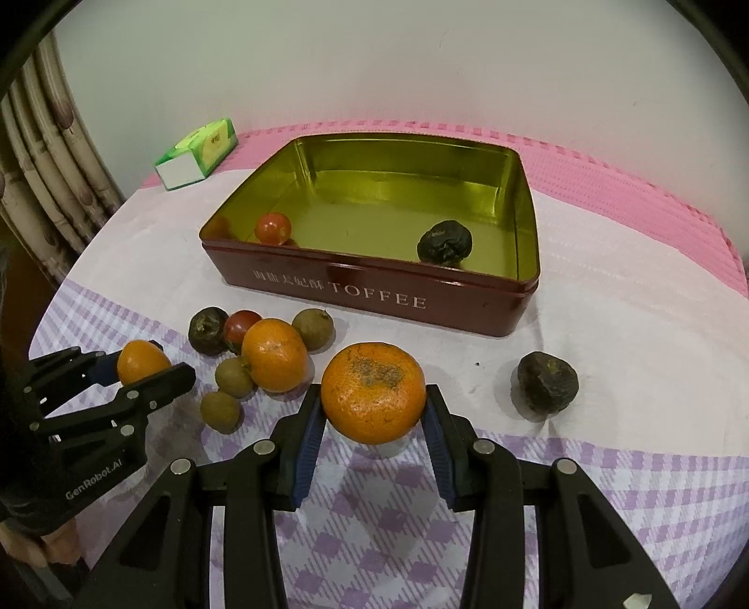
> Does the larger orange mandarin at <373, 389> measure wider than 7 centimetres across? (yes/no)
No
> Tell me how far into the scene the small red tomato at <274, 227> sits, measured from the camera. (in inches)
Approx. 8.5 inches
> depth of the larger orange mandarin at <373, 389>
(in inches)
Approx. 3.9 inches
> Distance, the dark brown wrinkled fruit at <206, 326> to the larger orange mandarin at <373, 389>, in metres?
Approx. 0.136 metres
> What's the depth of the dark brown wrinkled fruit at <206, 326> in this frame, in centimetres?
Approx. 17.2 centimetres
